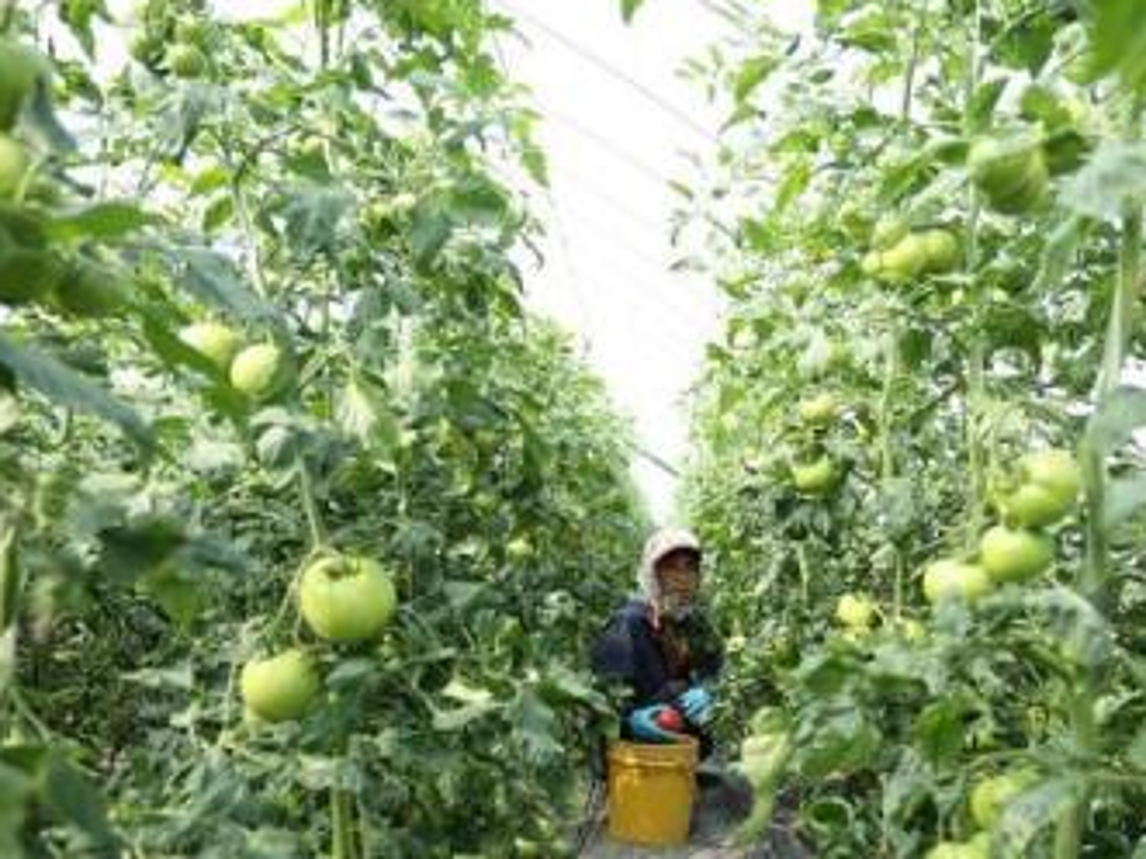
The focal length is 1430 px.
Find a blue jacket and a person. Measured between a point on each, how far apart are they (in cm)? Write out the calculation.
Blue jacket: at (656, 656), depth ≈ 473.3 cm
Person: at (663, 645), depth ≈ 483.8 cm
Offset across the image ≈ 3.8 cm
Depth offset = 483.8 - 473.3 = 10.5 cm
Distance = √(offset across the image² + depth offset²) = √(3.8² + 10.5²) = 11.2 cm
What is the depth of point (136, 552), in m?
1.30
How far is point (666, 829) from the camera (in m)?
4.00
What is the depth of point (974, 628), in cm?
161.6
